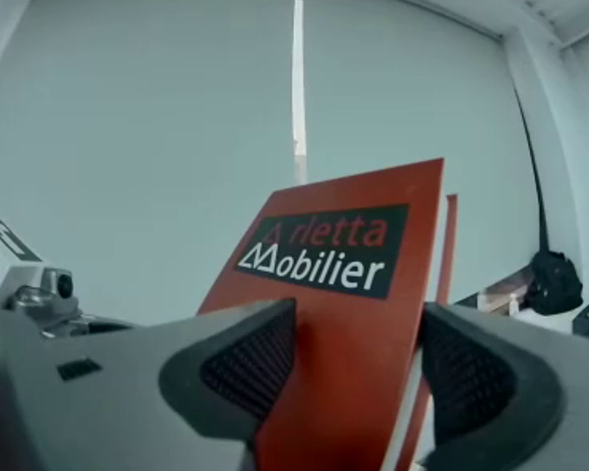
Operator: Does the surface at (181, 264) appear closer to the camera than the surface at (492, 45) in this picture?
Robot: Yes
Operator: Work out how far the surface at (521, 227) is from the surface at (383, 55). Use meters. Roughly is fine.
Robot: 1.41
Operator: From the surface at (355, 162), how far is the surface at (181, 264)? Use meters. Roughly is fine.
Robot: 0.75
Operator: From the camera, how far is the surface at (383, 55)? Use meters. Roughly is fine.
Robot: 0.94
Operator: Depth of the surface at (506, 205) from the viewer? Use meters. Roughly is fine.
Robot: 1.09
